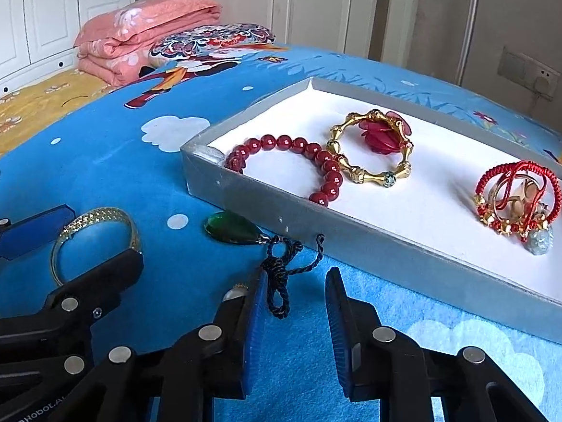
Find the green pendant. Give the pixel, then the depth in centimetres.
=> 230,227, 15.2cm
